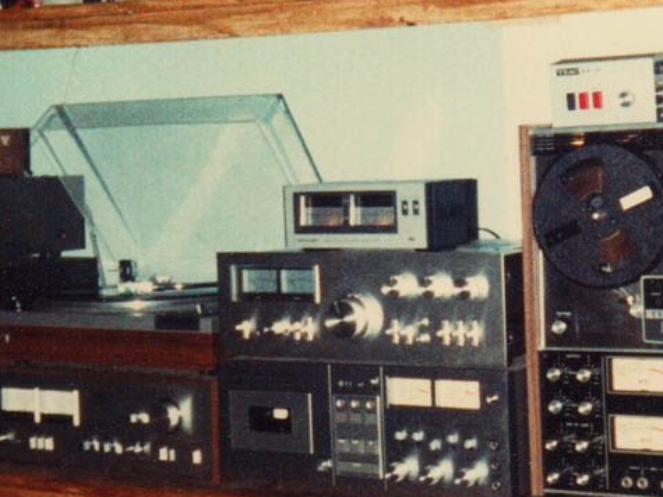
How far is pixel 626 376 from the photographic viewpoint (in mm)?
1991

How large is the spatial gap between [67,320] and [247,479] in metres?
0.47

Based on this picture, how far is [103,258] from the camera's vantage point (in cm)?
298

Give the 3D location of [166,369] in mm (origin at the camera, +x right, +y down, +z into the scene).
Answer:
(-302, 221, 2380)

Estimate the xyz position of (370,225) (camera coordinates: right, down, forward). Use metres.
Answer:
(0.07, -0.04, 2.18)

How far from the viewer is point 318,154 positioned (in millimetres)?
2788

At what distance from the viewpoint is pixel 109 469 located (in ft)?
8.04

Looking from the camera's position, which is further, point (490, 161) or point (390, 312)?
point (490, 161)

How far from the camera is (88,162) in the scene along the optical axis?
9.04 ft

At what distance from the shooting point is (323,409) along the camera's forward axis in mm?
2222

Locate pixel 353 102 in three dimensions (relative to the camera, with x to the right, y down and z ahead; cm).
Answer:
(5, -31, 274)

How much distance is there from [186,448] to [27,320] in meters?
0.43

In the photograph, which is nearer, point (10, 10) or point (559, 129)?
point (559, 129)

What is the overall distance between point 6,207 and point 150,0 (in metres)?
0.53

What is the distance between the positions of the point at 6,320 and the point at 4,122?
814 mm

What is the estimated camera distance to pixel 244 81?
2.87 m

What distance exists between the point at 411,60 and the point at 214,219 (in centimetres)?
52

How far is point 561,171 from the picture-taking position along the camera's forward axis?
2.00m

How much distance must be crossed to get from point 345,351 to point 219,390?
265mm

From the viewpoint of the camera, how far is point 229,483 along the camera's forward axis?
2.34 metres
